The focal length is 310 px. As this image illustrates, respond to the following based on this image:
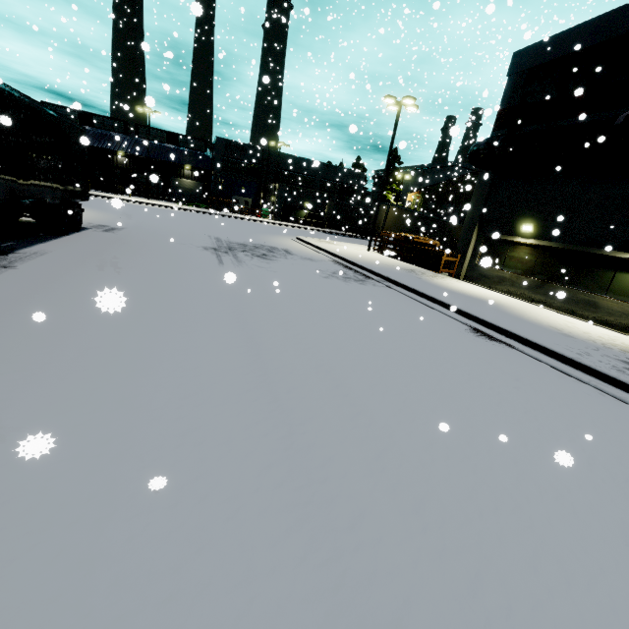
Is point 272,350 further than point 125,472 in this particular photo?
Yes

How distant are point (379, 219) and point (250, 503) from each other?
97.0 ft

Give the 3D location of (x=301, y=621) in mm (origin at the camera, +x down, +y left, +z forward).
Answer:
(1844, 80, 1889)

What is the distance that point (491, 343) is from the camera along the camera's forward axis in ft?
25.7

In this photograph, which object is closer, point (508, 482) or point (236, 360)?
point (508, 482)

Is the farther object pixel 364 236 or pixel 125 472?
pixel 364 236

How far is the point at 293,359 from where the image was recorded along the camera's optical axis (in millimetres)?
5129

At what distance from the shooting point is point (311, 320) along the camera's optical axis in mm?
7145

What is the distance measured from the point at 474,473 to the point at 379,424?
1093mm

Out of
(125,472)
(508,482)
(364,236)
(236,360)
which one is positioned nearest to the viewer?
(125,472)

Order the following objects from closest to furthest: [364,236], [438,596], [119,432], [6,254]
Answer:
[438,596] → [119,432] → [6,254] → [364,236]

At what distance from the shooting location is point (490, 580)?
2.29 meters

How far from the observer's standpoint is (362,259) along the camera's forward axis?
58.1 ft

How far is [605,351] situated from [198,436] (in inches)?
385

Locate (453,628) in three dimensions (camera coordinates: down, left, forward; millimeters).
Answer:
(1977, -876, 1980)

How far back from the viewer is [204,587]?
196 centimetres

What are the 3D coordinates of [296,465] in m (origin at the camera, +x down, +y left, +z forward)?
(1.45, 0.17, 3.02)

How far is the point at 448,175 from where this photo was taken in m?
62.8

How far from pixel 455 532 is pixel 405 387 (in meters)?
2.36

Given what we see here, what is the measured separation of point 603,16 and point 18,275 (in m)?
20.7

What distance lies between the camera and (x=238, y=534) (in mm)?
2309

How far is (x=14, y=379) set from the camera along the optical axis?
137 inches

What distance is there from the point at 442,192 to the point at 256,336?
4507 centimetres
